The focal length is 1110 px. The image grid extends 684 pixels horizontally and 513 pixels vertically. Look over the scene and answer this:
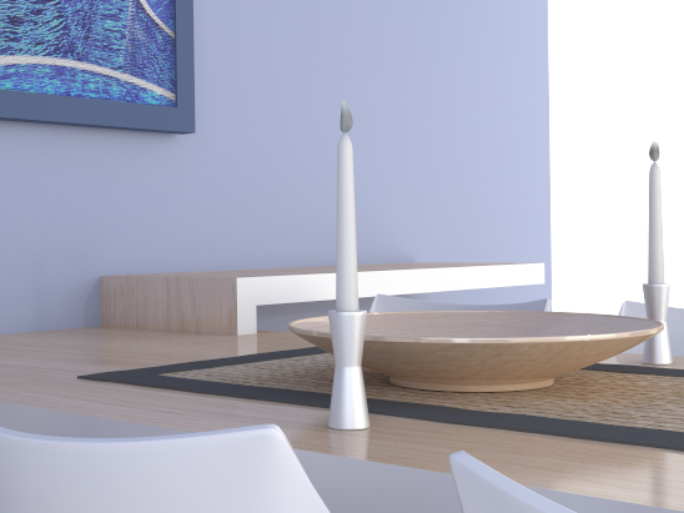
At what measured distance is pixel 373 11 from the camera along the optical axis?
3.46 metres

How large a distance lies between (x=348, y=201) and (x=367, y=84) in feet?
7.60

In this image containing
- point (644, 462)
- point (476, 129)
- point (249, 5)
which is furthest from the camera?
point (476, 129)

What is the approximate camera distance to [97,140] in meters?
2.62

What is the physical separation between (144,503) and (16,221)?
178 centimetres

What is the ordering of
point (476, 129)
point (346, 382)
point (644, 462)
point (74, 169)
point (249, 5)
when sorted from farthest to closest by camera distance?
1. point (476, 129)
2. point (249, 5)
3. point (74, 169)
4. point (346, 382)
5. point (644, 462)

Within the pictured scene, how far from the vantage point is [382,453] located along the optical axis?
1.04 m

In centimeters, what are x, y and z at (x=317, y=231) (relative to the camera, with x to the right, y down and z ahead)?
(-7, -7, 325)

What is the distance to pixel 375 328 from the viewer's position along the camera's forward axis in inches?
66.8

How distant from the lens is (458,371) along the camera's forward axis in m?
1.36

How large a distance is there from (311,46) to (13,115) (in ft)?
3.68

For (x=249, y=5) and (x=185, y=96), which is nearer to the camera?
(x=185, y=96)

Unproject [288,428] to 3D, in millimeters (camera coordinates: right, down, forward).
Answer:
(-56, 182, 1172)

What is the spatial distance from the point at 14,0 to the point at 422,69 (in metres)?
1.63

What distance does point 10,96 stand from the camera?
2.34 m

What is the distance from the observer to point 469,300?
3.88 meters

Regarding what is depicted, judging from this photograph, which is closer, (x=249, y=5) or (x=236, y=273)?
(x=236, y=273)

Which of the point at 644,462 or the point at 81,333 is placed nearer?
the point at 644,462

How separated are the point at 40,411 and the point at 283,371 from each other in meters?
0.45

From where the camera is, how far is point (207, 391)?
144cm

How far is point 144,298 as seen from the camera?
2525 mm

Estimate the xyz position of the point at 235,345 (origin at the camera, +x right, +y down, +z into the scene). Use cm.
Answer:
(-21, 17, 212)

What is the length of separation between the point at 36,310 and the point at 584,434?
166 cm
